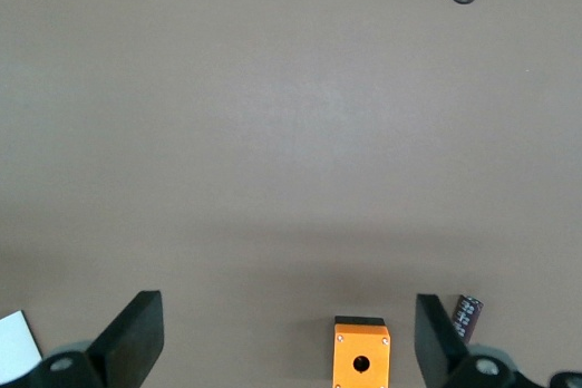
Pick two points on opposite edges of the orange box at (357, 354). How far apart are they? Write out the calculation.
Real span ≈ 7.1 cm
Edge pixels: (334, 354), (389, 356)
Span in the image = √((389 − 334)² + (356 − 354)²) = 55 px
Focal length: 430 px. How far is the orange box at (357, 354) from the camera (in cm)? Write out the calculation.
Distance from the camera = focal length × real span ÷ span in the image = 430 × 7.1 ÷ 55 = 55.5 cm
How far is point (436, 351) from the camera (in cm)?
12.0
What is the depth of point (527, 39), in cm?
62.3
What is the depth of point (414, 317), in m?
0.620
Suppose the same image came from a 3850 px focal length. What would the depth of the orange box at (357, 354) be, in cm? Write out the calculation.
Distance from the camera = focal length × real span ÷ span in the image = 3850 × 7.1 ÷ 55 = 497.0 cm
